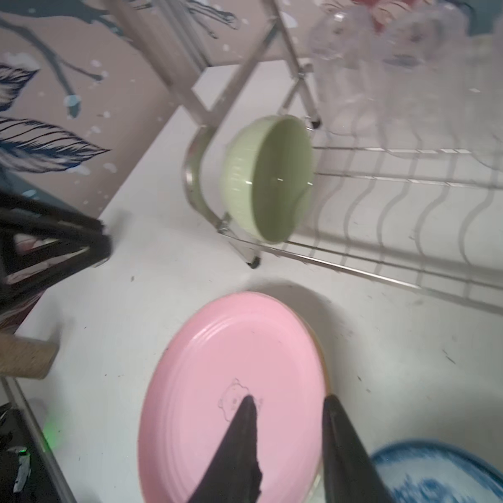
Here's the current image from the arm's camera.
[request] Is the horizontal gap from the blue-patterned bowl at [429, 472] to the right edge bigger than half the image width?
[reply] No.
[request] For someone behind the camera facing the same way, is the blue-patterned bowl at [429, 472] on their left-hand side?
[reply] No.
